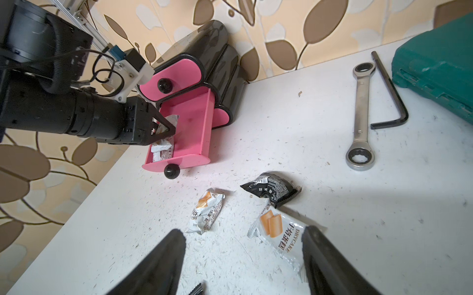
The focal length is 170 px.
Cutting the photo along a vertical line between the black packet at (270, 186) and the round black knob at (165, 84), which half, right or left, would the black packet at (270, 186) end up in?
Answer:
right
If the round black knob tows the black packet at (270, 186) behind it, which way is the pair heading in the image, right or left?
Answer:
left
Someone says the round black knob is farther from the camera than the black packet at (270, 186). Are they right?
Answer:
yes
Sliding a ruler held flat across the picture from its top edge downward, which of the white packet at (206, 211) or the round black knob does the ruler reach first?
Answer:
the round black knob
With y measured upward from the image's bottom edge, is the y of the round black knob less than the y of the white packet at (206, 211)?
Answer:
no
